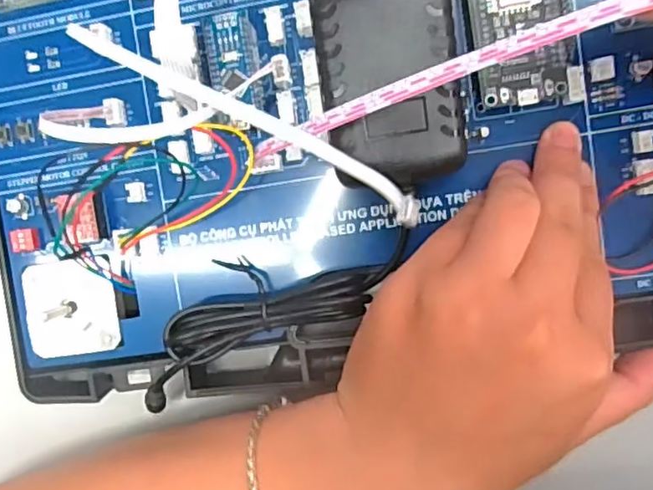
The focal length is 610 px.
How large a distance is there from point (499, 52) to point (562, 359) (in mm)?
89

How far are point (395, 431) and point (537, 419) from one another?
0.04m

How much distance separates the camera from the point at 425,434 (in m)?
0.19

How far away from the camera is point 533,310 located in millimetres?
185

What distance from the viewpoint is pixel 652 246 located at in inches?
9.91

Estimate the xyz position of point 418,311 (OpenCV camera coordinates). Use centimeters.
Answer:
(2.8, 2.1, 19.5)

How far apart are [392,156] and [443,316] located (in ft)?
0.21

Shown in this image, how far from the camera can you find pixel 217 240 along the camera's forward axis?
0.26 metres

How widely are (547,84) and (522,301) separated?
91 mm

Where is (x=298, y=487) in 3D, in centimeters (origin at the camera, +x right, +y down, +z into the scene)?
(-1.0, 8.2, 20.5)

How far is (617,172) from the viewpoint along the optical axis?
0.25m

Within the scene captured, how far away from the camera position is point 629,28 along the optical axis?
9.45 inches

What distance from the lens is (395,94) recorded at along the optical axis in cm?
18.4

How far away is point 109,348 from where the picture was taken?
26.3 centimetres

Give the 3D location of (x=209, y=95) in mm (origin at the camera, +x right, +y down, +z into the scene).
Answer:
(-37, -46, 189)

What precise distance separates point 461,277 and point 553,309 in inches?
1.10

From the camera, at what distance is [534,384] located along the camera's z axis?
184 millimetres
